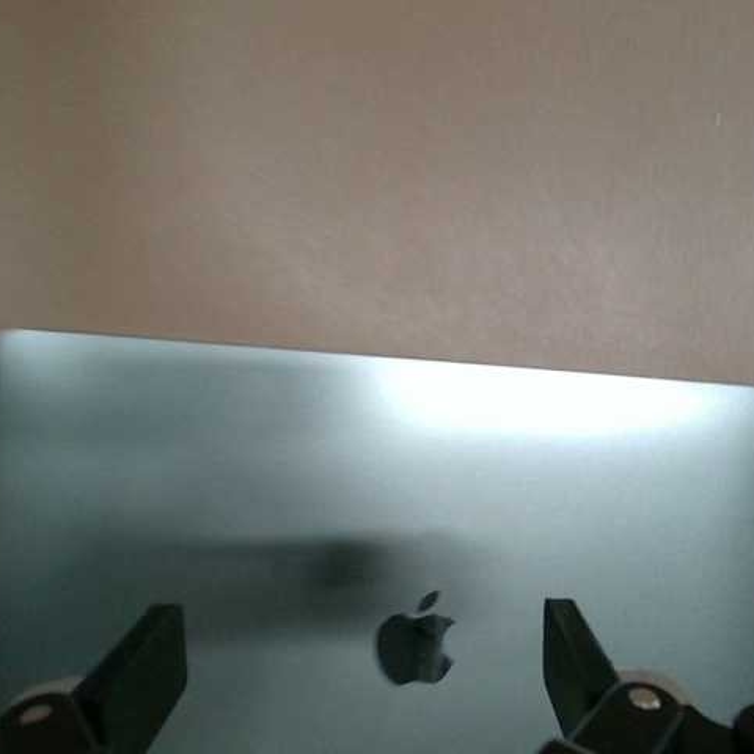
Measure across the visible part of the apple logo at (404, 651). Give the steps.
Actual span ≈ 2.7 cm
Endpoints: (380, 664), (443, 632)
Apparent span = √((443 − 380)² + (664 − 632)²) = 71 px
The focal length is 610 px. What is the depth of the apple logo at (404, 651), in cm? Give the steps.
Depth = focal length × actual span ÷ apparent span = 610 × 2.7 ÷ 71 = 23.2 cm
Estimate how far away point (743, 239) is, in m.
0.25
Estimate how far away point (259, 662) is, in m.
0.23
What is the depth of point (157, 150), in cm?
21.6
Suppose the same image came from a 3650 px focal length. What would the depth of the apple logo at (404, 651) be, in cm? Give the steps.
Depth = focal length × actual span ÷ apparent span = 3650 × 2.7 ÷ 71 = 138.8 cm
